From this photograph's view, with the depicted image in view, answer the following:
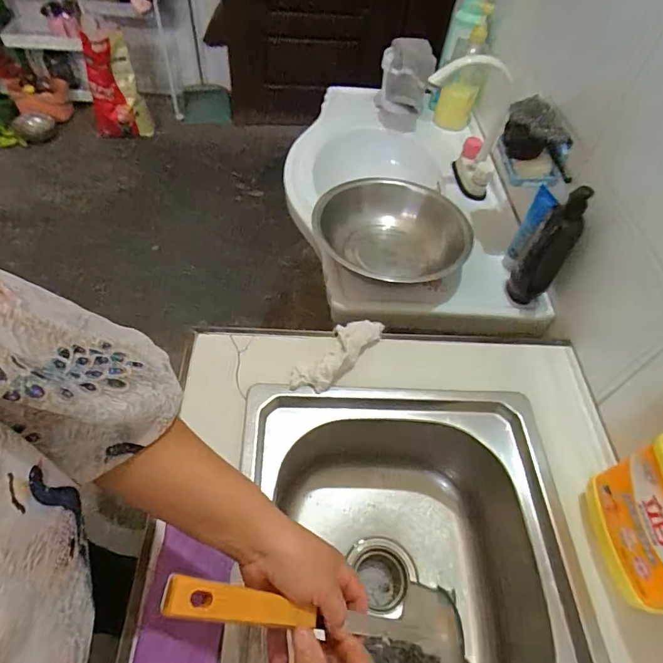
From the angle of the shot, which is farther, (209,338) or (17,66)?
(17,66)

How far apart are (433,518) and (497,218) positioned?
61.4 cm

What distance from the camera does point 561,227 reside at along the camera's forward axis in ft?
2.126

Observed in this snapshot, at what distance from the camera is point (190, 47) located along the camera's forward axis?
7.330 feet

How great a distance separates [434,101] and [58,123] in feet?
6.757

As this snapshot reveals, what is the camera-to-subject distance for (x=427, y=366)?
698mm

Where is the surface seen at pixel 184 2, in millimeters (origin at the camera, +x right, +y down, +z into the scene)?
(-664, -1485, 1998)

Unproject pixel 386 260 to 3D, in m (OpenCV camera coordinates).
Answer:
(0.104, -0.134, 0.832)

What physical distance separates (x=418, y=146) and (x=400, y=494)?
791 millimetres

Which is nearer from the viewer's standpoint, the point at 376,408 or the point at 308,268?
the point at 376,408

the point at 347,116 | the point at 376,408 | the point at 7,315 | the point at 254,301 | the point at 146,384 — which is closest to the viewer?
the point at 7,315

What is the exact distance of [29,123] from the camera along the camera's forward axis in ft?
7.217

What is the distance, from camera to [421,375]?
0.692 metres

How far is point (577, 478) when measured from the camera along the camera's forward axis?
65.5 centimetres

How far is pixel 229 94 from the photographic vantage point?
233.8 cm

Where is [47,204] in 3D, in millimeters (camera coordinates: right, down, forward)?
(-1383, -618, 2152)

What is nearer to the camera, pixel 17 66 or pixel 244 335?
pixel 244 335

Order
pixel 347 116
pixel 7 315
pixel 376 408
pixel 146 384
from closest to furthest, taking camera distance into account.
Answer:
pixel 7 315, pixel 146 384, pixel 376 408, pixel 347 116

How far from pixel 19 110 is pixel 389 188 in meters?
2.284

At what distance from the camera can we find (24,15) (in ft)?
6.623

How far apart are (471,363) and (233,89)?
2.219m

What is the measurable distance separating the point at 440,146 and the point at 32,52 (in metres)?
2.226

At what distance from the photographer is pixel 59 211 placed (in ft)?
7.065
